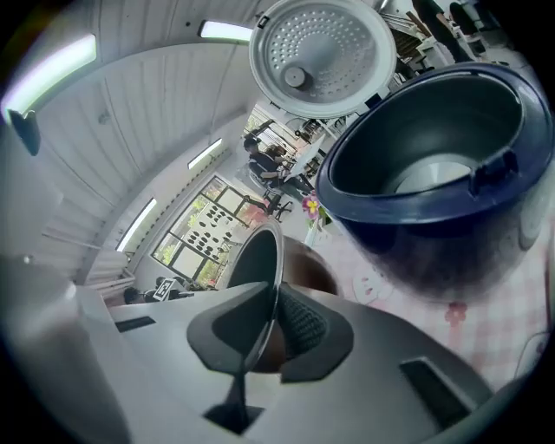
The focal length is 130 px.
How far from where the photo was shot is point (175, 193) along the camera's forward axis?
329.4 cm

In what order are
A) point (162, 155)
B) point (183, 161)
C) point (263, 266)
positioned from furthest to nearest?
point (183, 161), point (162, 155), point (263, 266)

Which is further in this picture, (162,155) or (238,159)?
(238,159)

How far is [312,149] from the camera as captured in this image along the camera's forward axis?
1.65m

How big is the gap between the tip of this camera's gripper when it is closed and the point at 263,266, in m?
0.06

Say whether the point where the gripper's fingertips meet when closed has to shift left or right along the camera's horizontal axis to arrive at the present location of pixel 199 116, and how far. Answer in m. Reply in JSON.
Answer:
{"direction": "left", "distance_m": 1.563}

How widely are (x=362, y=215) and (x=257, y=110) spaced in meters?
5.05

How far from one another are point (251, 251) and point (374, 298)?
0.805 ft

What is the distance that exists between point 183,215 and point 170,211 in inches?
17.12

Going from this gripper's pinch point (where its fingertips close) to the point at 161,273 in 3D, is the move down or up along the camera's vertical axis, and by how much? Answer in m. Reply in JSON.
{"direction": "down", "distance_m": 1.560}

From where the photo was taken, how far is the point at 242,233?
13.792ft

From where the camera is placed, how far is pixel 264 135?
3770mm

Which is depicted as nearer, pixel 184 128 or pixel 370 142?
pixel 370 142

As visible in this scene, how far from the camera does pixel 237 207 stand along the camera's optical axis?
4.46 metres

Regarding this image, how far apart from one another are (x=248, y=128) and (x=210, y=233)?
12.403 ft

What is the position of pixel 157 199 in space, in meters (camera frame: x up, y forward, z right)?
(0.507, 2.526, -2.902)

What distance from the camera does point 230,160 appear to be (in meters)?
4.44

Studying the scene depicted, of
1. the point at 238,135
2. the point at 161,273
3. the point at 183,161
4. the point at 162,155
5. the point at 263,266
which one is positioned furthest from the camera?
the point at 238,135

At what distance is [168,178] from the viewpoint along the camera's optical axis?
2.44 m

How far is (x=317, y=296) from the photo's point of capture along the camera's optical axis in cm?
7.9

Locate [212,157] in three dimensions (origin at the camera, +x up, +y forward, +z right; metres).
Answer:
(2.083, 3.873, -2.144)

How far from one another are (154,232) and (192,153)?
2529 mm

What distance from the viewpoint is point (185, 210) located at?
3741mm

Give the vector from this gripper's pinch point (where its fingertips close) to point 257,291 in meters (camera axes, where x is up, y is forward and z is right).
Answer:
(0.003, -0.022, -0.006)

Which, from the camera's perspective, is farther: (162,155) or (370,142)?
(162,155)

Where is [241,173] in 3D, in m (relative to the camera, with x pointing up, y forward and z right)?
(1.649, 4.470, -1.249)

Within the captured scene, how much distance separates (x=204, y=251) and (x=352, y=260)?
440.7cm
